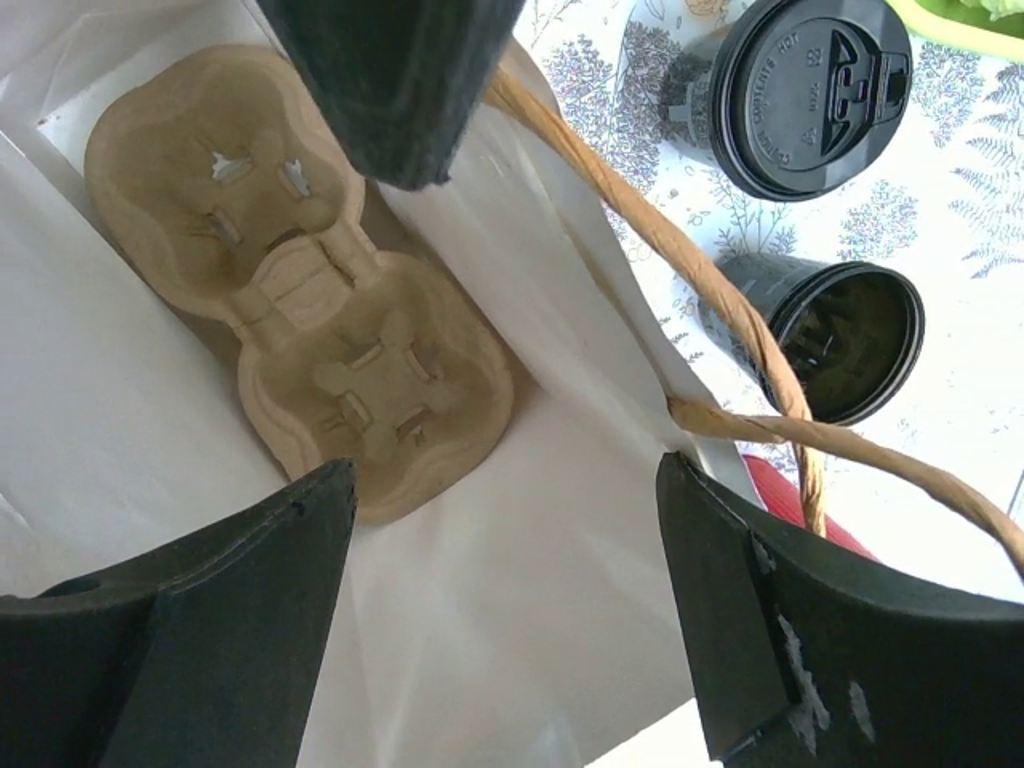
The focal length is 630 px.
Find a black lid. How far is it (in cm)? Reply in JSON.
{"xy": [812, 72], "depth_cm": 26.1}
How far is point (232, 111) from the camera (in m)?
0.238
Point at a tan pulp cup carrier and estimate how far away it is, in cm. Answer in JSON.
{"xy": [264, 232], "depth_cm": 25.4}
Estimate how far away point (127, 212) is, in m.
0.244
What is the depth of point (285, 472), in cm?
27.3
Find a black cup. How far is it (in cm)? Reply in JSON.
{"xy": [844, 320], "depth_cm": 36.4}
